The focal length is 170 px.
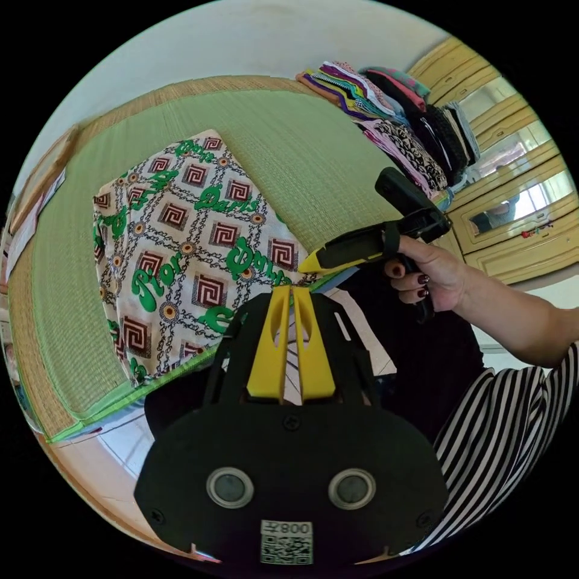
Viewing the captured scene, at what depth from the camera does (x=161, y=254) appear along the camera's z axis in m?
0.395

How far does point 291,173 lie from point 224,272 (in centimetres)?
53.2

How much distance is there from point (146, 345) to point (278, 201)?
0.643 metres

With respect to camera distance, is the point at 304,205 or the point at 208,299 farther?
the point at 304,205

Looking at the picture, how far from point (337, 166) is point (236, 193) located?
0.575m

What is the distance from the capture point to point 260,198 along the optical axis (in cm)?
55.1

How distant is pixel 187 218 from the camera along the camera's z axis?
460mm

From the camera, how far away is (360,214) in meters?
0.697

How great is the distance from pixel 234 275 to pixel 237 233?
14.3cm

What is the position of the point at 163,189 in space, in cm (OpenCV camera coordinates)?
(-47.1, -38.5, 42.1)

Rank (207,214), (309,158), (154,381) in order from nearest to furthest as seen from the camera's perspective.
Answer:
1. (154,381)
2. (207,214)
3. (309,158)

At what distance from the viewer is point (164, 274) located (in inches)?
15.23

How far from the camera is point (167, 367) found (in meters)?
0.367

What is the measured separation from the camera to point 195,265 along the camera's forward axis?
434 millimetres

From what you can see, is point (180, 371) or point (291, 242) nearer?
point (180, 371)

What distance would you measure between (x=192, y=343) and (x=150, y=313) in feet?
0.477

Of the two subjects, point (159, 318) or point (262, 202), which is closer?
point (159, 318)

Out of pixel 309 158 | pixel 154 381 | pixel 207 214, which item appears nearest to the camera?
pixel 154 381

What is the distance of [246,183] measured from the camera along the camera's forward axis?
0.549 m

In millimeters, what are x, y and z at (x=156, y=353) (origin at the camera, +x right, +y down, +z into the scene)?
(-376, 155, 354)

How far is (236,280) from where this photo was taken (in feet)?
1.554

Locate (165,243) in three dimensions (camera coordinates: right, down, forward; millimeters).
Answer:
(-389, -160, 408)

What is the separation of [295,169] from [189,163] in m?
0.458
